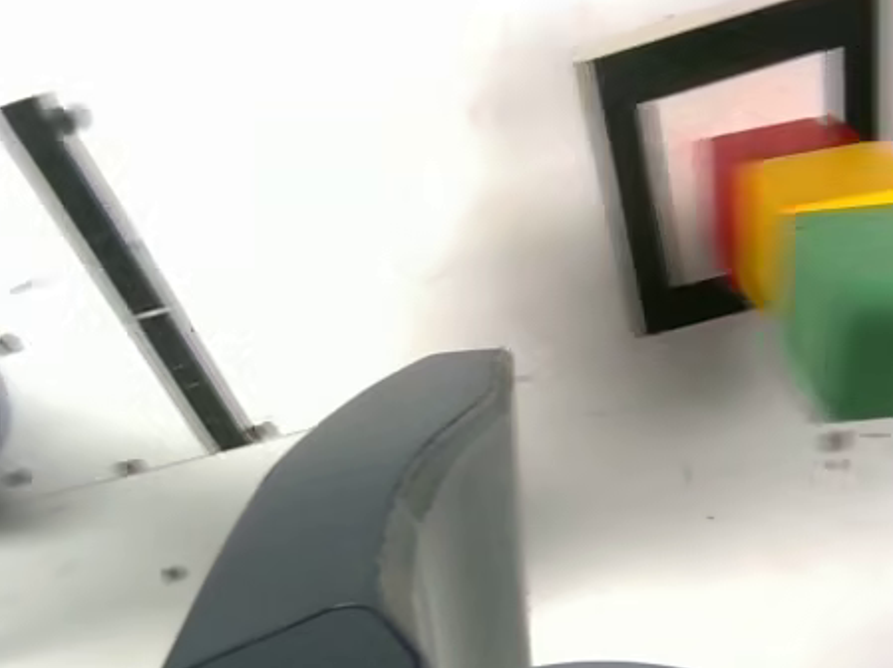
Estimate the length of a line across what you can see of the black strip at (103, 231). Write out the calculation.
True span ~ 14.8 cm
Edge pixels: (23, 100), (235, 446)
Span in the image = sqrt((235 - 23)**2 + (446 - 100)**2) = 406 px
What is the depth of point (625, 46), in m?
0.25
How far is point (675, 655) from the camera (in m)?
0.43
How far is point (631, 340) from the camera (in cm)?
31.3
